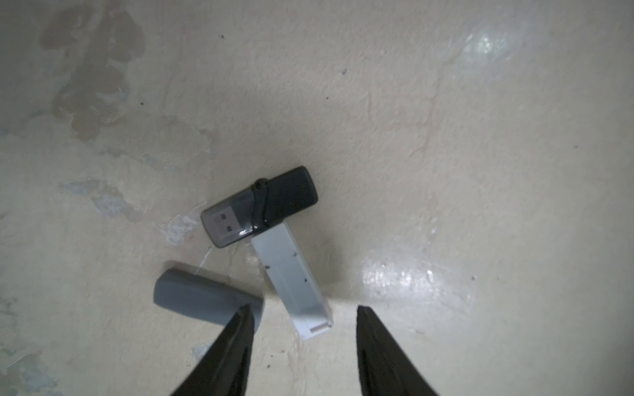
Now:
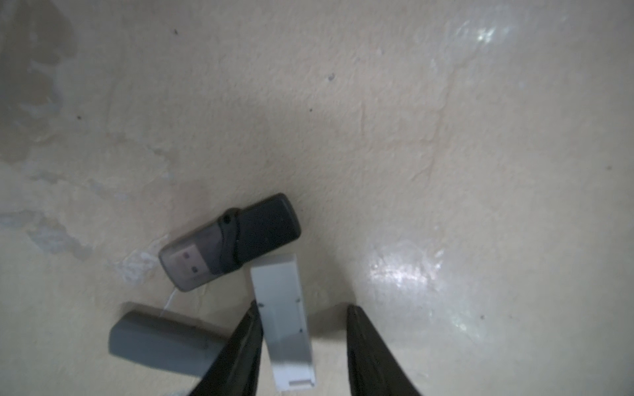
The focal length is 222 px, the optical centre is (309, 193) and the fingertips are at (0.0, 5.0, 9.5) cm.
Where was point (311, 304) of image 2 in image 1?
[324, 264]
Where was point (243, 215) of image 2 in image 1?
[272, 183]
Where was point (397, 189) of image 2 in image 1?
[398, 164]
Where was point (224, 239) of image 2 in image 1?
[255, 202]
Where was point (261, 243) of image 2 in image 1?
[286, 206]
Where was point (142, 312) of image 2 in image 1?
[180, 269]
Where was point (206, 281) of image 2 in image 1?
[238, 239]
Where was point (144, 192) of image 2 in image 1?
[189, 165]
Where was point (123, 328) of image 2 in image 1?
[166, 280]
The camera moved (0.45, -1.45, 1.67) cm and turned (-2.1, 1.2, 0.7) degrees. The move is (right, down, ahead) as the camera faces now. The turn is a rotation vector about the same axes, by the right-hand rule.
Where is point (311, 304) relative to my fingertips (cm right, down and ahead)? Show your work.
In image 1: (324, 264)
Lens distortion: small
Corrected for the turn = (324, 264) rotated by (2.1, -1.2, -0.7) degrees = (320, 255)
Shift in y = 255 - 304 = -49 px
Pixels from centre = 255 - 193 = 62 px
Depth = (focal length * move down - pixels from centre * move ahead) / shift = (222 * (-1.45) - 62 * 1.67) / (-49) = (-321.9 - 103.54) / (-49) = -425.44 / (-49) = 8.7 cm
Right of the camera ~ 0.1 cm
Down from the camera ~ 4.1 cm
From the fingertips = (right, down, depth) - fingertips = (0.1, 4.1, 8.7) - (0.0, 5.0, 9.5) = (0.1, -0.9, -0.8) cm
Would the fingertips close on that exact spot? maybe
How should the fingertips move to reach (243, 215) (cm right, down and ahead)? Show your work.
In image 1: (272, 183)
Lens distortion: small
Corrected for the turn = (272, 183) rotated by (2.1, -1.2, -0.7) degrees = (267, 175)
Shift in y = 175 - 215 = -40 px
Pixels from centre = 175 - 193 = -18 px
Depth = (focal length * move down - pixels from centre * move ahead) / shift = (222 * (-1.45) - (-18) * 1.67) / (-40) = (-321.9 - (-30.06)) / (-40) = -291.84 / (-40) = 7.3 cm
Right of the camera = (x - centre x) * depth / focal length = (243 - 309) * 7.3 / 222 = -2.2 cm
Down from the camera = (y - centre y) * depth / focal length = (215 - 193) * 7.3 / 222 = 0.7 cm
From the fingertips = (right, down, depth) - fingertips = (-2.2, 0.7, 7.3) - (0.0, 5.0, 9.5) = (-2.2, -4.3, -2.2) cm
Would the fingertips close on that exact spot? no
